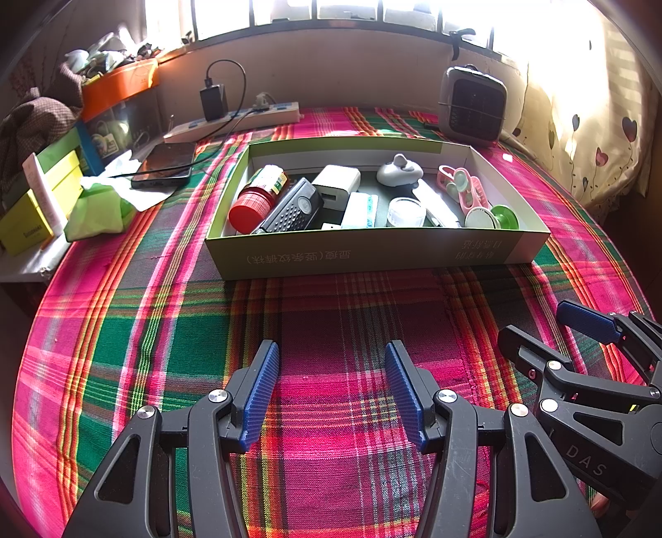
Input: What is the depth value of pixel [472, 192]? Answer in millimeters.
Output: approximately 176 mm
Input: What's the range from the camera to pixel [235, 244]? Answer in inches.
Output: approximately 5.1 in
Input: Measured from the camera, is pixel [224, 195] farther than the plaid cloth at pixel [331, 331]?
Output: yes
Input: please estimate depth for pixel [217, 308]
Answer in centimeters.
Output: approximately 14.0 cm
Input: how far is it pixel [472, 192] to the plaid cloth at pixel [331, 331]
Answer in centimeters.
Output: approximately 15.9 cm
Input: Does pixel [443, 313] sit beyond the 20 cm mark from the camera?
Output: no
